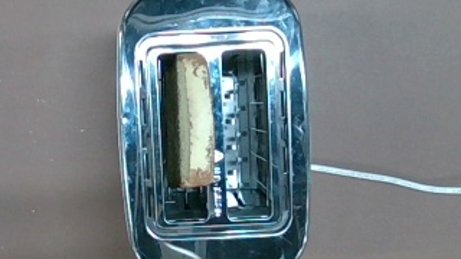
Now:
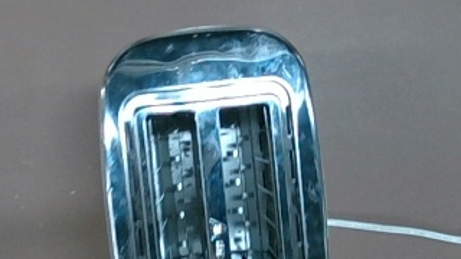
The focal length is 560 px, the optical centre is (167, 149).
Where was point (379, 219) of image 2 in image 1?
[358, 166]
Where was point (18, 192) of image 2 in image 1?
[32, 127]
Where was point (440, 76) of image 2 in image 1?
[420, 39]
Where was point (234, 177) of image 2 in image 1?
[229, 118]
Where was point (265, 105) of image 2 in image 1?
[262, 52]
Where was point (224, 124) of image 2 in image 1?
[224, 69]
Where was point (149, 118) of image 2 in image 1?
[159, 58]
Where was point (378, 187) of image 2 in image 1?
[358, 137]
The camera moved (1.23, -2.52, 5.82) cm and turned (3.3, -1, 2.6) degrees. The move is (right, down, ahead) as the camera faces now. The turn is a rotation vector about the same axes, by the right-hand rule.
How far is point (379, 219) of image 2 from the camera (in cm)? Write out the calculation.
Match in image 1: (358, 166)
Lens distortion: small
With the camera's turn undone = (358, 166) rotated by (-3.3, 1, -2.6) degrees = (371, 190)
Disparity in y = 190 − 219 = -29 px
Pixels from centre = 190 − 149 = 41 px
Depth = (focal length × move down − pixels from centre × move ahead) ÷ disparity = (560 × (-2.52) − 41 × 5.82) ÷ (-29) = (-1411.2 − 238.62) ÷ (-29) = -1649.82 ÷ (-29) = 56.9 cm
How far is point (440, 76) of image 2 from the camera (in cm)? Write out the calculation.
Match in image 1: (420, 39)
Lens distortion: small
With the camera's turn undone = (420, 39) rotated by (-3.3, 1, -2.6) degrees = (425, 60)
Disparity in y = 60 − 76 = -16 px
Pixels from centre = 60 − 149 = -89 px
Depth = (focal length × move down − pixels from centre × move ahead) ÷ disparity = (560 × (-2.52) − (-89) × 5.82) ÷ (-16) = (-1411.2 − (-517.98)) ÷ (-16) = -893.22 ÷ (-16) = 55.8 cm
